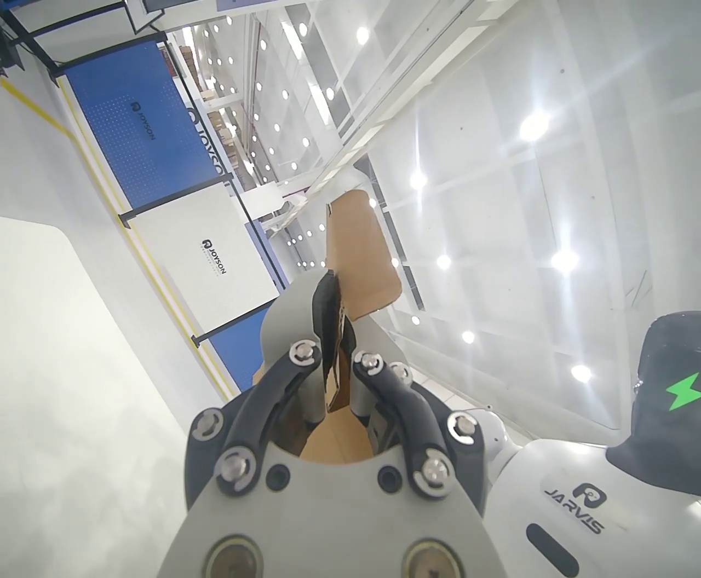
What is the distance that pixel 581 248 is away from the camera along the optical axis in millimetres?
3158

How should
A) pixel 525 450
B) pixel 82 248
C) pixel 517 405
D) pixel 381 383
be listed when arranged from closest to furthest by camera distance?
pixel 381 383
pixel 525 450
pixel 82 248
pixel 517 405

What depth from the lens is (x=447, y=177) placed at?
165.58 inches

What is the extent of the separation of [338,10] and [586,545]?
228.28 inches

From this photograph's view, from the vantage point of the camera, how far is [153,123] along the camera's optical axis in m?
2.449

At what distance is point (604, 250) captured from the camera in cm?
295.4

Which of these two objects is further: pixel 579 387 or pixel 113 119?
pixel 579 387

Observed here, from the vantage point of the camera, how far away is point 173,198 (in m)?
2.555

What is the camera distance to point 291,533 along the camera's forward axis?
48mm

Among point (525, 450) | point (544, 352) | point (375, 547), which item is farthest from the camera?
point (544, 352)

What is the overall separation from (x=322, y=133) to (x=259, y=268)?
4063mm

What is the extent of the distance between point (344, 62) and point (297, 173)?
11.467 feet

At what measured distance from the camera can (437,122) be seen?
3900mm

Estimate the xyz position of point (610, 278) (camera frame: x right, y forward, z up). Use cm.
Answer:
(341.6, 303.2, 19.1)

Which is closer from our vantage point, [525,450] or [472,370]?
[525,450]

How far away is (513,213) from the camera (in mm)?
3639

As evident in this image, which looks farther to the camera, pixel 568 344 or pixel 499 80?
pixel 568 344

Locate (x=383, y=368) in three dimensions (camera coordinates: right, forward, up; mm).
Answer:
(16, 87, -25)

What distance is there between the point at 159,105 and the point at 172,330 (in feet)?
7.277

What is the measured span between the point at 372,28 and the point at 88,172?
4064mm

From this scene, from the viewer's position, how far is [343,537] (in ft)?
0.154

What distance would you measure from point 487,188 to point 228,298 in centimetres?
387.3

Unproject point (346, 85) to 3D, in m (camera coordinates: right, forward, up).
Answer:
(0.199, 4.456, 3.650)
